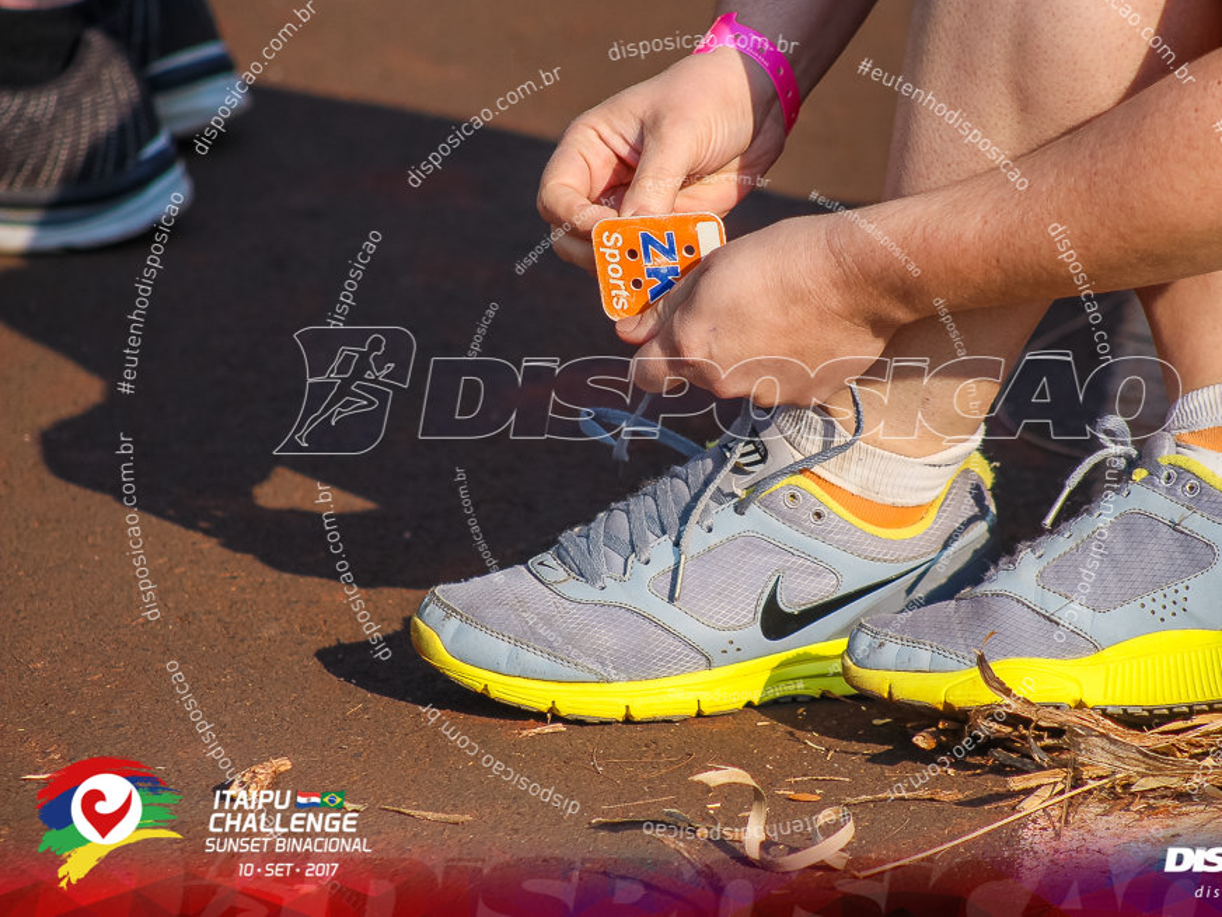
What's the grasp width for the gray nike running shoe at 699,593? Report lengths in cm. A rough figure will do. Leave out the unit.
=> 11
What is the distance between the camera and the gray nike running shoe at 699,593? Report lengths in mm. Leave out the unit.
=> 843
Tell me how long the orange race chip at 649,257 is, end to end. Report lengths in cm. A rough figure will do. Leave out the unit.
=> 6
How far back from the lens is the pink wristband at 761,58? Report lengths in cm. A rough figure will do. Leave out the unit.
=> 89
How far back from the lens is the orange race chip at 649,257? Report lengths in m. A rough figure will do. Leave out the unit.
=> 0.84
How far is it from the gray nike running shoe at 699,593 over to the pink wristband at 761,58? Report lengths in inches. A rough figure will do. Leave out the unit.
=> 10
